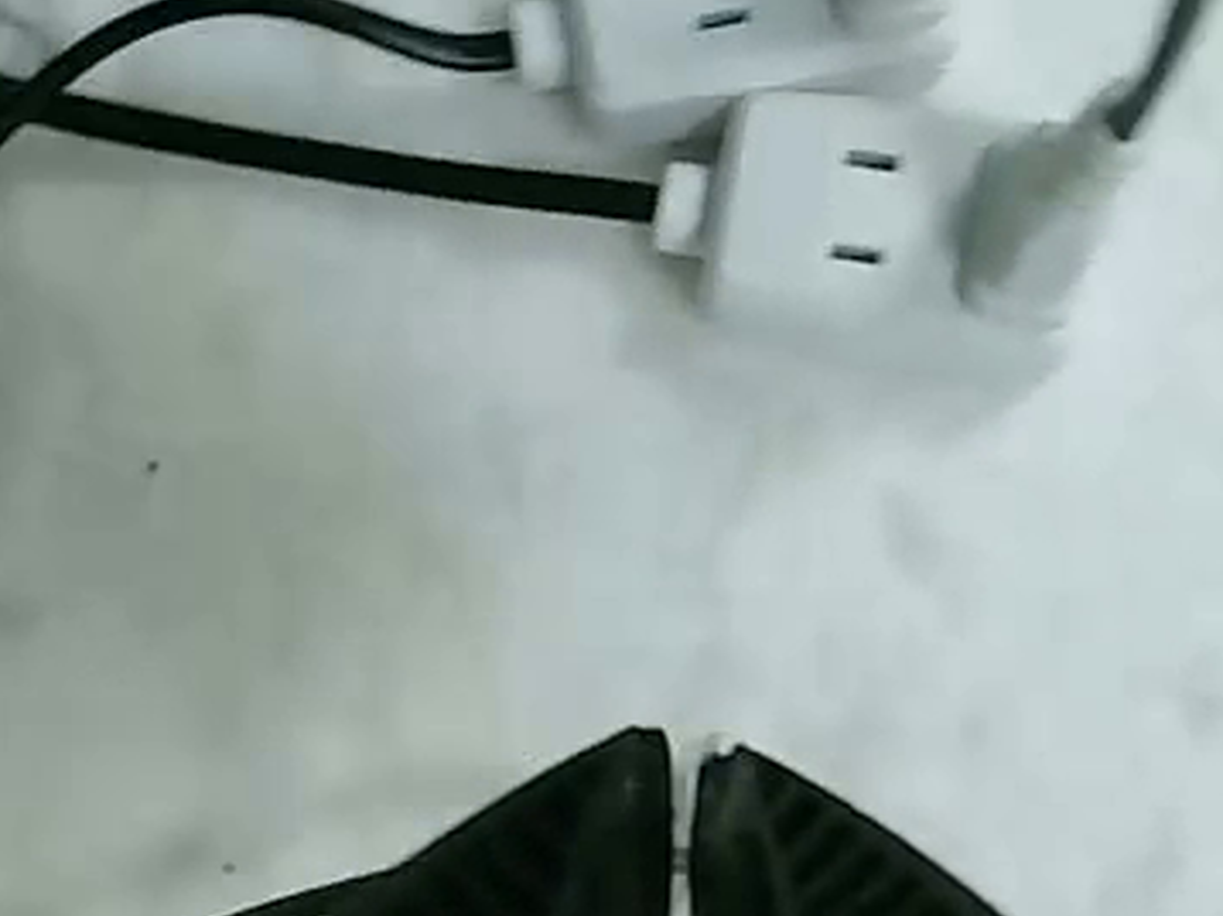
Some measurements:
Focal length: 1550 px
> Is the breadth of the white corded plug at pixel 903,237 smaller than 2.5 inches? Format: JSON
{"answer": true}
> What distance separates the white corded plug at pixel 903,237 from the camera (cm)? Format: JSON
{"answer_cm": 18.9}
